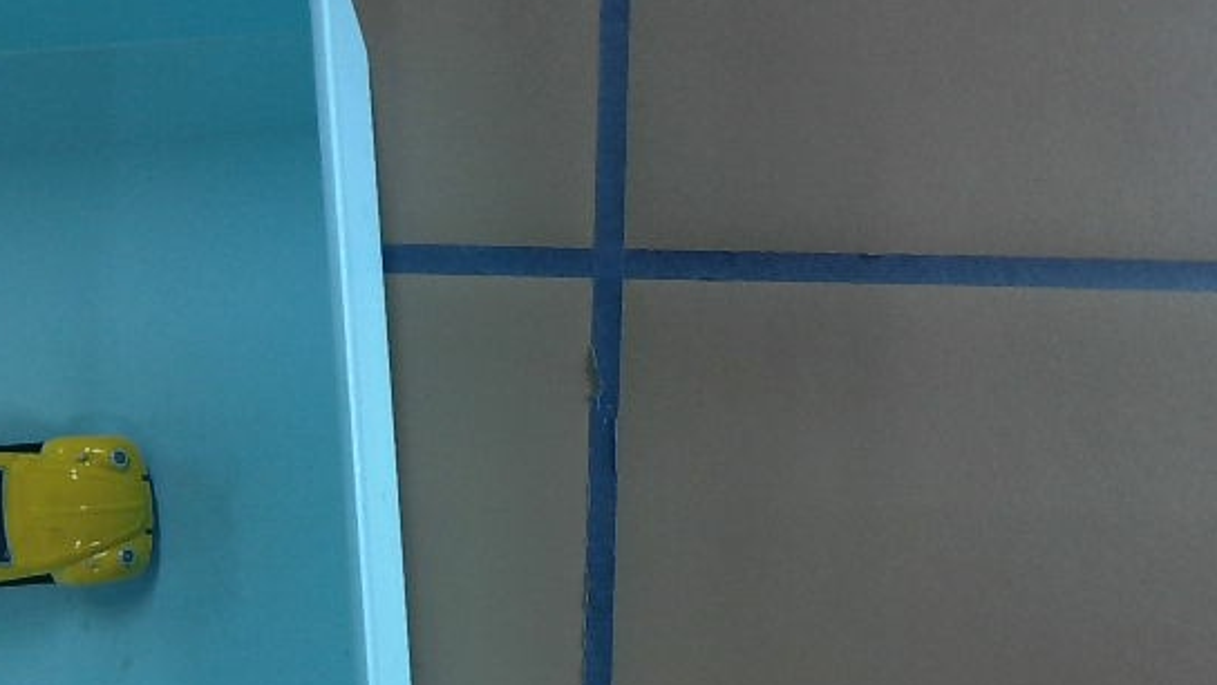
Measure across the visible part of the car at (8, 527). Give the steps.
Actual size ≈ 4.4 cm
Edge pixels: (4, 446), (12, 584)
Apparent size = √((12 - 4)² + (584 - 446)²) = 138 px
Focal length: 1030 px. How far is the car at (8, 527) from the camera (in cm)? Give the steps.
Distance from the camera = focal length × actual size / apparent size = 1030 × 4.4 / 138 = 32.8 cm
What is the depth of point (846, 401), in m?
0.357
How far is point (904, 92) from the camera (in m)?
0.355
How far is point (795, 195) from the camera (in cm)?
35.6
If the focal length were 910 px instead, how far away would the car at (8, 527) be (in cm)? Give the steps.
Distance from the camera = focal length × actual size / apparent size = 910 × 4.4 / 138 = 29.0 cm
